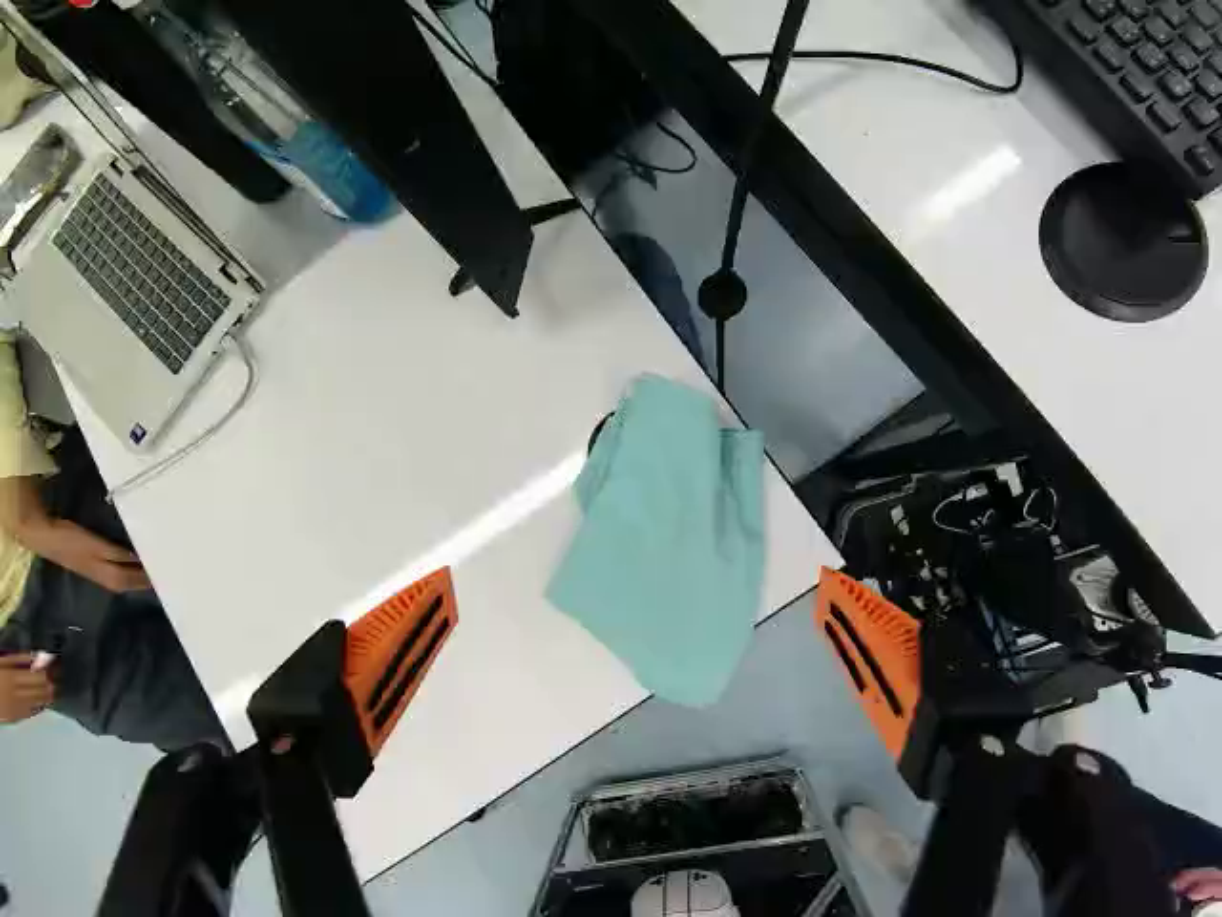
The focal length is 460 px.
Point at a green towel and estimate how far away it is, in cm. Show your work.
Position in the image: (659, 574)
Endpoints: (634, 671), (706, 395)
Size in the image = sqrt((706 - 634)**2 + (671 - 395)**2) = 285 px
Physical size ~ 24.6 cm
Distance = focal length * physical size / size in the image = 460 * 24.6 / 285 = 39.7 cm
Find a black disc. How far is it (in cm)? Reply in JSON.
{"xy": [1121, 237], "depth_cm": 23.3}
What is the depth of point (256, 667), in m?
0.448
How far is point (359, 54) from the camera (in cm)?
19.4
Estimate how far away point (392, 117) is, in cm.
22.1
